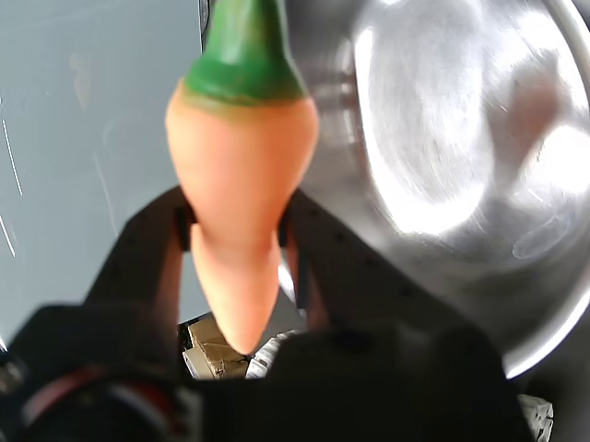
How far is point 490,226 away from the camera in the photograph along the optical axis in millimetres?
204

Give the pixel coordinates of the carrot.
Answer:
(241,167)

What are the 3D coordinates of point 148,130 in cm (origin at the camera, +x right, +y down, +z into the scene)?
(-15.8, -10.8, 42.9)

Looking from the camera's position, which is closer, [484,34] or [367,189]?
[484,34]

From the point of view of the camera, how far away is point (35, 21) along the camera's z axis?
0.310 m

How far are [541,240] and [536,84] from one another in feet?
0.274

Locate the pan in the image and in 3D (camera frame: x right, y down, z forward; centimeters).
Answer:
(462,138), at (10.1, -4.9, 20.6)

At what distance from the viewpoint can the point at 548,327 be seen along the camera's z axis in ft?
0.315

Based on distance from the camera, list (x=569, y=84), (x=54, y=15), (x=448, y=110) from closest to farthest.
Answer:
(x=569, y=84), (x=448, y=110), (x=54, y=15)

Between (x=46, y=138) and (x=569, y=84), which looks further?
(x=46, y=138)

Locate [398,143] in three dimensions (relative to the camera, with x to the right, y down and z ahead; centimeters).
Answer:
(7.1, -5.1, 24.0)

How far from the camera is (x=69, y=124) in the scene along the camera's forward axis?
37.5 cm

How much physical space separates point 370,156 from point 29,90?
14.19 inches

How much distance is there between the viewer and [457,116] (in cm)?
20.3

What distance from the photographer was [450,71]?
7.72 inches

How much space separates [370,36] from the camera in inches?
8.77

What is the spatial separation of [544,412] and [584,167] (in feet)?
0.501

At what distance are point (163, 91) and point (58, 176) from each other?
0.157 m

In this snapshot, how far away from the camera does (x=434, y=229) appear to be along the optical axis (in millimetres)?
236
